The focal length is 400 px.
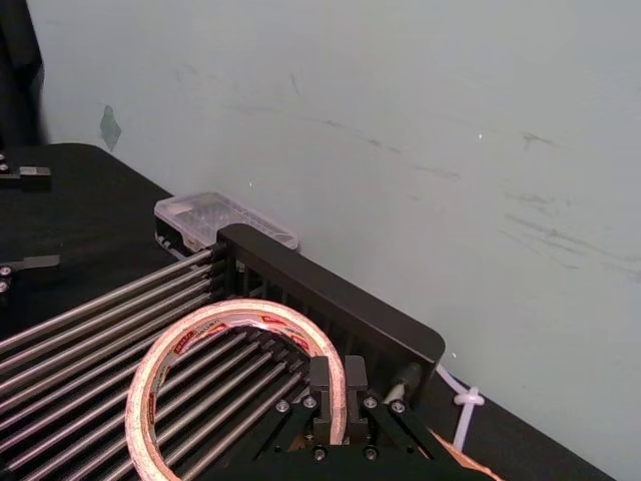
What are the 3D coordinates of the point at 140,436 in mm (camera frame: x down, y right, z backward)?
(77, -74, -159)

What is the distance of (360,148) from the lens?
36.5 cm

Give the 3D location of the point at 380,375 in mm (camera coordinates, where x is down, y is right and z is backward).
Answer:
(96, 43, -293)

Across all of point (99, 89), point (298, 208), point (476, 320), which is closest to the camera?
point (476, 320)

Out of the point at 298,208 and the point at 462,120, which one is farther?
the point at 298,208

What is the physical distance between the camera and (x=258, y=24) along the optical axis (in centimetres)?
39.4

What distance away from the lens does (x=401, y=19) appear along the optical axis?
304mm

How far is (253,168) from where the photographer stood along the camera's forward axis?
46.4 cm

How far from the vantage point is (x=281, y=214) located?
1.505 ft

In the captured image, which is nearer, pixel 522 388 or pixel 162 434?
pixel 162 434

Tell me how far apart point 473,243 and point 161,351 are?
25.0 centimetres

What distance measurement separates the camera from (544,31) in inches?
9.84

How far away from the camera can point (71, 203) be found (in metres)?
0.520

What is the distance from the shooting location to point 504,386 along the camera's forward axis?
347 mm

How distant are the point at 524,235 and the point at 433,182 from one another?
82 mm

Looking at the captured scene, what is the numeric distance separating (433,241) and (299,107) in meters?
0.186

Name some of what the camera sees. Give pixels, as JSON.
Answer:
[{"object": "ring", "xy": [151, 392]}]

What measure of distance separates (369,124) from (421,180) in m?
0.069
